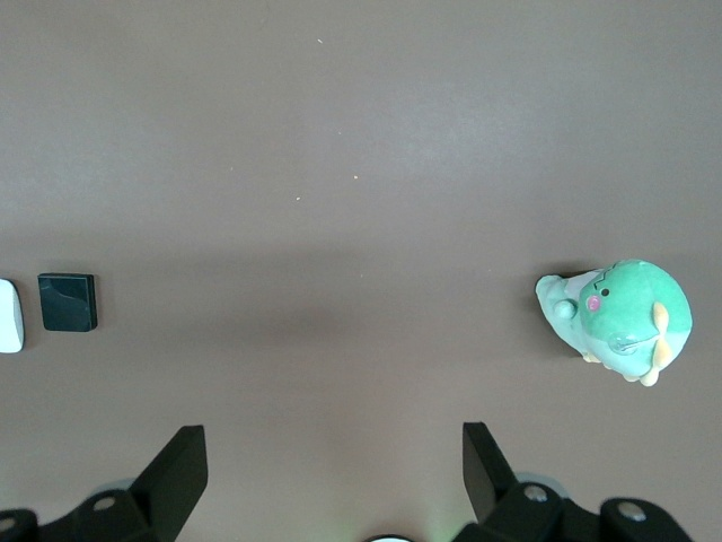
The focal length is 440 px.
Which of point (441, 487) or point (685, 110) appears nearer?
point (685, 110)

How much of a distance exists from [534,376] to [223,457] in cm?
48.9

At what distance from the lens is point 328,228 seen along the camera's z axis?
1.974ft

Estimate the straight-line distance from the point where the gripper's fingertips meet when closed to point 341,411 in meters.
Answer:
0.51

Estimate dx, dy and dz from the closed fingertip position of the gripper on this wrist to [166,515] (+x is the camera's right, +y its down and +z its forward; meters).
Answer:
(-0.045, 0.009, -0.042)

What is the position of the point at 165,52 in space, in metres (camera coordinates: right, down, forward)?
(-0.259, -0.287, 0.564)

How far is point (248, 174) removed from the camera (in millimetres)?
591

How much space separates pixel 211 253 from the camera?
615 millimetres

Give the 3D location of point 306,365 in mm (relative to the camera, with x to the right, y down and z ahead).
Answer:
(-84, 136, 643)

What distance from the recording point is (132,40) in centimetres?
56.3

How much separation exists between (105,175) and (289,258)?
0.28 m

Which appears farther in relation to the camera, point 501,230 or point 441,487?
point 441,487

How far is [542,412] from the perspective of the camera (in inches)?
25.31

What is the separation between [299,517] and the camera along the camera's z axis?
2.286 feet

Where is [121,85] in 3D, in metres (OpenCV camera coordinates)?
(-0.322, -0.249, 0.574)

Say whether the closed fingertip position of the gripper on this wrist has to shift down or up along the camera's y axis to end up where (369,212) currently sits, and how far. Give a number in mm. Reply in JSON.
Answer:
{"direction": "up", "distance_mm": 141}

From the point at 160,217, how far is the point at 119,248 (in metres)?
0.08

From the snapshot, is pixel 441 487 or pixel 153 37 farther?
pixel 441 487

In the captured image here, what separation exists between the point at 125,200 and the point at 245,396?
13.01 inches

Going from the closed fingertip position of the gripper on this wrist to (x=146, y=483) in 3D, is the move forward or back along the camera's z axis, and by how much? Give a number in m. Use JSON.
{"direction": "back", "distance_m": 0.051}

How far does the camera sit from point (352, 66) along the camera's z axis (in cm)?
55.8

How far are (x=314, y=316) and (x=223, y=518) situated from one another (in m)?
0.38

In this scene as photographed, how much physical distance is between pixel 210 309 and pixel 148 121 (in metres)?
0.27

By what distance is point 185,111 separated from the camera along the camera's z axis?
1.895 feet

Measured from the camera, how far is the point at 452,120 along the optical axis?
0.57 meters
